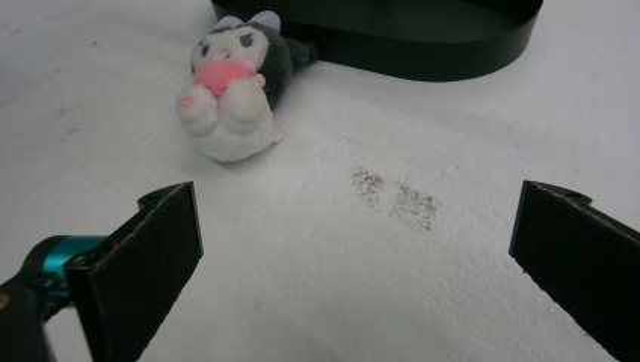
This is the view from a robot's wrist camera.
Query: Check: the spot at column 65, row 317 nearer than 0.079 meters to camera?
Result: No.
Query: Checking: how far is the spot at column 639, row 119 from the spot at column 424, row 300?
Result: ~0.174 meters
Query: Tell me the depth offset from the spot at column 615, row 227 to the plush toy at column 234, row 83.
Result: Approximately 0.104 meters.
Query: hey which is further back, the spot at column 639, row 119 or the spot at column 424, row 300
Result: The more distant is the spot at column 639, row 119.
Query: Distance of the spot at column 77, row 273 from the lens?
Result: 0.054 meters or so.
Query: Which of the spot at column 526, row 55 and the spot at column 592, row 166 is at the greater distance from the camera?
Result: Looks like the spot at column 526, row 55.
